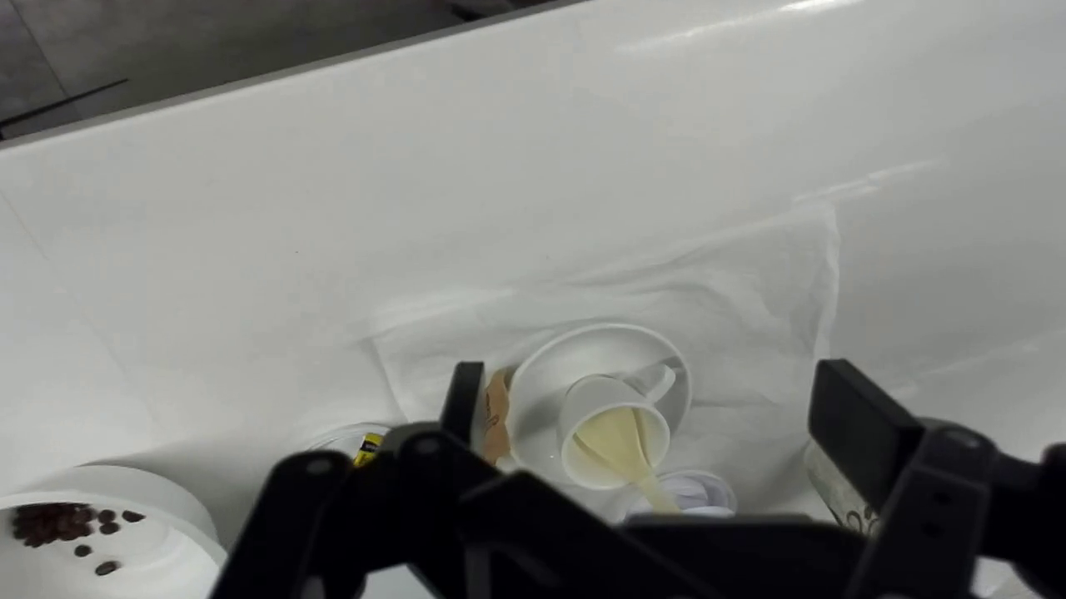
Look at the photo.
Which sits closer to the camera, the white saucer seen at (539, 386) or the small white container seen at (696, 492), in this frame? white saucer
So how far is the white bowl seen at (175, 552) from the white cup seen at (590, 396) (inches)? 10.9
